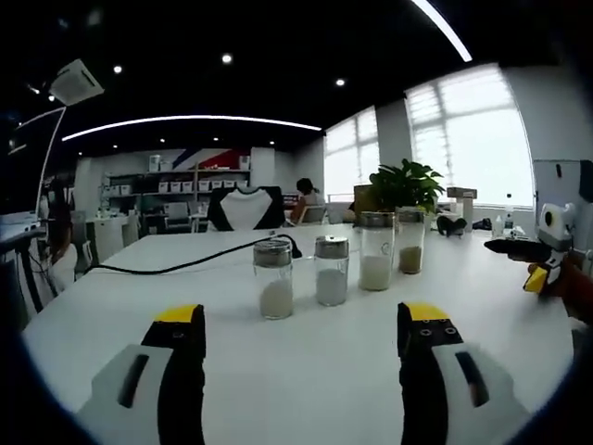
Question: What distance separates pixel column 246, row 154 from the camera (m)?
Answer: 5.06 m

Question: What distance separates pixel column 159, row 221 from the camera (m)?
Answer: 3.85 m

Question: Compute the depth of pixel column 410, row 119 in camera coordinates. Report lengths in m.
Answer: 2.25 m

